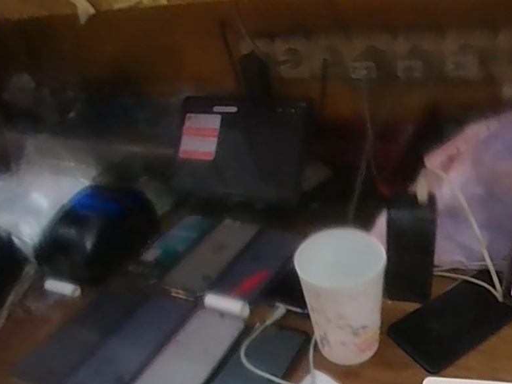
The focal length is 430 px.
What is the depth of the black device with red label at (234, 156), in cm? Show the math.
Edges: (176, 151), (307, 151)
Real span across the line of sight ≈ 22.6 cm
Apparent span = 307 - 176 = 131 px
Distance = focal length * real span / apparent span = 430 * 22.6 / 131 = 74.2 cm
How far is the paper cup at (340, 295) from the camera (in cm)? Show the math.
Edges: (329, 227), (366, 360)
Real span across the line of sight ≈ 14.4 cm
Apparent span = sqrt((366 - 329)^2 + (360 - 227)^2) = 138 px
Distance = focal length * real span / apparent span = 430 * 14.4 / 138 = 44.9 cm
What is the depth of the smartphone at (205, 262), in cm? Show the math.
Edges: (175, 293), (246, 222)
Real span across the line of sight ≈ 15.3 cm
Apparent span = sqrt((246 - 175)^2 + (293 - 222)^2) = 100 px
Distance = focal length * real span / apparent span = 430 * 15.3 / 100 = 65.8 cm
